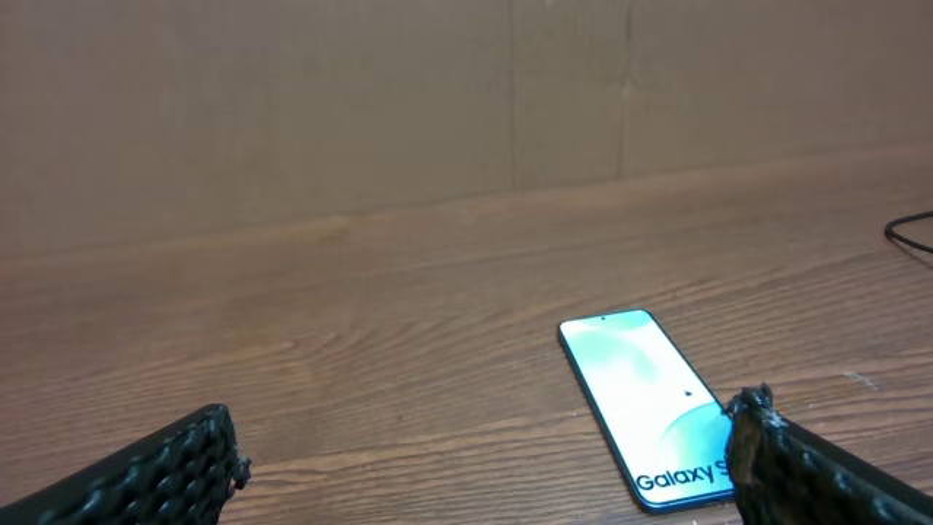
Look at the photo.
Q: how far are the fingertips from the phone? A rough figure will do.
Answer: 0.23 metres
